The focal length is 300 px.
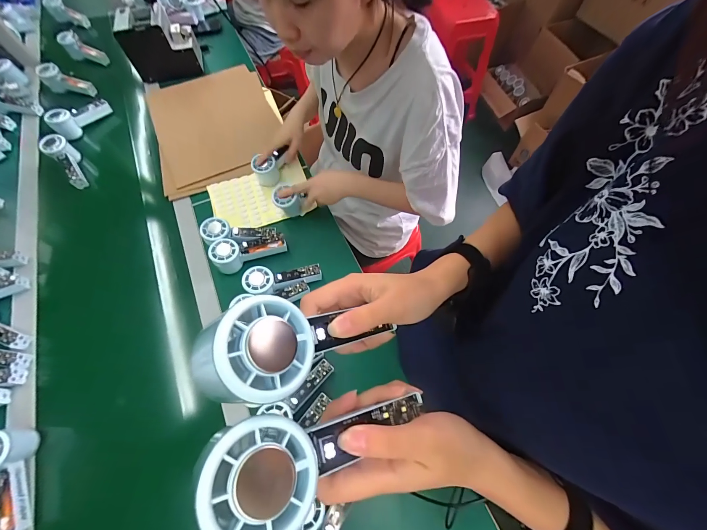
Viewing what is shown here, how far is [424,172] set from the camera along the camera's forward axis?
54.1 cm

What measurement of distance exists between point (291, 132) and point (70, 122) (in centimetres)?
57.2

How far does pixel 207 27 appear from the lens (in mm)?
1019

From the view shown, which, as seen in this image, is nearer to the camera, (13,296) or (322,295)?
(322,295)

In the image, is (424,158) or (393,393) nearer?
(393,393)

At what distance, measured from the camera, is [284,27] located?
38.7 centimetres

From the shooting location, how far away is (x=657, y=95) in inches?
7.13

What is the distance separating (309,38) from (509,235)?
35.4 cm

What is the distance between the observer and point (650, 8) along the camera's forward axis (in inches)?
58.14

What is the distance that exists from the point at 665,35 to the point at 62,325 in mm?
990

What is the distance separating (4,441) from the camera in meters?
0.456

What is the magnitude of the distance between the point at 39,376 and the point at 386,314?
0.725 meters

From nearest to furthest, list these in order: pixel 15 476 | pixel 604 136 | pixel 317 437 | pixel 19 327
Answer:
pixel 317 437 < pixel 604 136 < pixel 15 476 < pixel 19 327

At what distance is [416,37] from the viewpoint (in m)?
0.459

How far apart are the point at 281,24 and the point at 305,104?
0.350 metres

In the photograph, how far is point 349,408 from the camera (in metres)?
0.224

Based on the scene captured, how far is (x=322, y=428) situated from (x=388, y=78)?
50.6 centimetres

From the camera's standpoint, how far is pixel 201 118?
965 millimetres

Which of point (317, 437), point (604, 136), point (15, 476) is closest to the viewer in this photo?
point (317, 437)

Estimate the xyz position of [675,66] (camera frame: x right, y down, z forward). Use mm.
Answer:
(186, -115, 173)

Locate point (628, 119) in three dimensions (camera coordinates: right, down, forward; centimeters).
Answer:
(17.8, -9.4, 19.3)

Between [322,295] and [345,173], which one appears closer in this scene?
[322,295]

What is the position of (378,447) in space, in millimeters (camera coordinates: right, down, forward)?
(16, 112, 184)
